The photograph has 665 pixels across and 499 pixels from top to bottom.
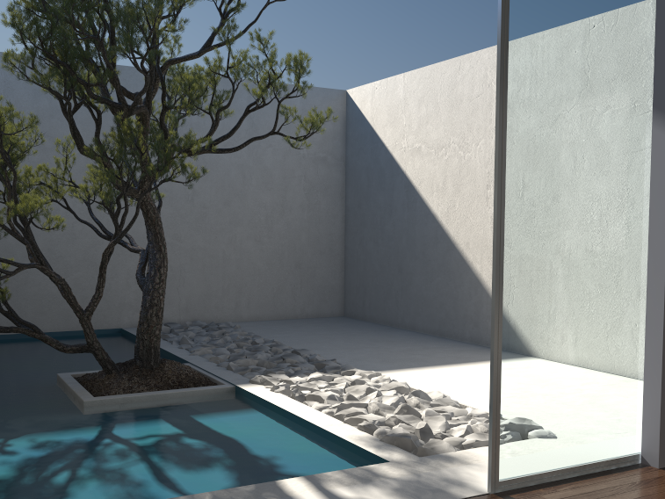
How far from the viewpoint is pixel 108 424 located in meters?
4.45

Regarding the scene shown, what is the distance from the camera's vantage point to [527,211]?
3.23 meters

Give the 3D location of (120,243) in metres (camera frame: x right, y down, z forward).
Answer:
(-1.55, -0.04, 5.75)

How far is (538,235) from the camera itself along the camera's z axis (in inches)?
128

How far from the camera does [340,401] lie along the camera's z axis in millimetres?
4838

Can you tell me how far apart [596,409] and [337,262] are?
20.2ft

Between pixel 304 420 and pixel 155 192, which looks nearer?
pixel 304 420

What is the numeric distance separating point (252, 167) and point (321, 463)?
18.4 ft

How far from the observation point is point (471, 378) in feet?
18.5

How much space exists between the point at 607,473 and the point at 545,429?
0.40 m

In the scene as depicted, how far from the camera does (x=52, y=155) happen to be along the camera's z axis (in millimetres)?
7915

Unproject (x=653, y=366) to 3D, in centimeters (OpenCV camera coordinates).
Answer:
(148, 54, 353)

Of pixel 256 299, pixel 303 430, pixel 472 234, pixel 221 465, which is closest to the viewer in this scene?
pixel 221 465

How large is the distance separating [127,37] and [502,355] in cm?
251

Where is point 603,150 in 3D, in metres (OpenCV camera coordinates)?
(1.20, -0.44, 3.42)

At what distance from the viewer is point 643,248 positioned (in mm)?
3568

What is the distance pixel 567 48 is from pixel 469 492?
75.2 inches

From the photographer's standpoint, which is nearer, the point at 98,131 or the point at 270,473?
the point at 270,473

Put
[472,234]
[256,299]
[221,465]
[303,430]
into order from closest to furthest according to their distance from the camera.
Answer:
[221,465], [303,430], [472,234], [256,299]

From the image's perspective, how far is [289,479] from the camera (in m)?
3.35

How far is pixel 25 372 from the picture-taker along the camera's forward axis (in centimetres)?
601

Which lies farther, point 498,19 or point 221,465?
point 221,465

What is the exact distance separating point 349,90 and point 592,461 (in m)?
6.68
